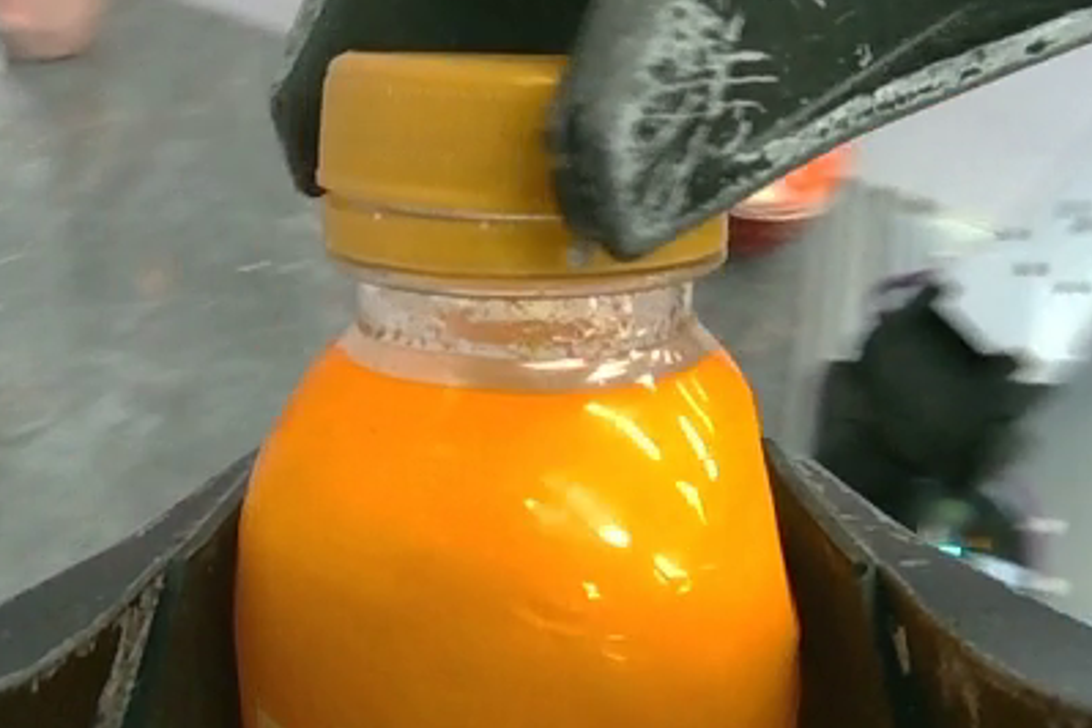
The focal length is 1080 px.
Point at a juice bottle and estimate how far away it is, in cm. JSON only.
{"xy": [518, 622], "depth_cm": 9.0}
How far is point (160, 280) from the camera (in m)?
0.598
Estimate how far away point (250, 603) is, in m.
0.099
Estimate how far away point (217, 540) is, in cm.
11.2
